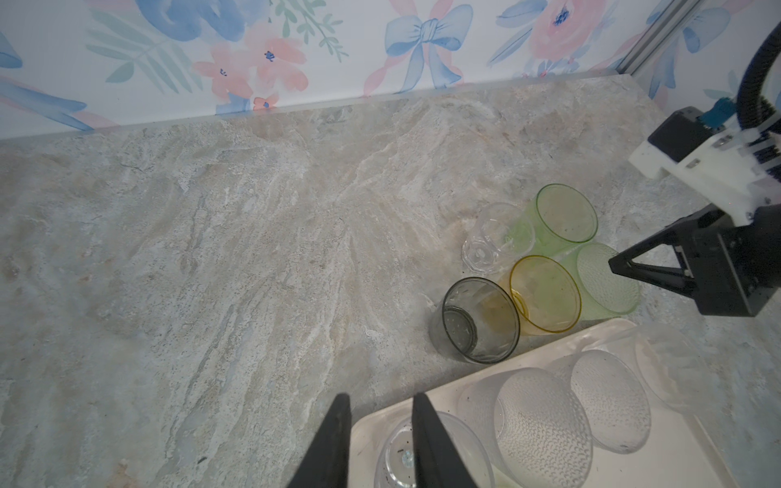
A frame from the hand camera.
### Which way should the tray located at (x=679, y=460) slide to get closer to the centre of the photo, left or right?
left

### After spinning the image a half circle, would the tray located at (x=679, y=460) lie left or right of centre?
left

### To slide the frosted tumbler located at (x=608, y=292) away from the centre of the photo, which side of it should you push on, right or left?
left

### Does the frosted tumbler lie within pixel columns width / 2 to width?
yes

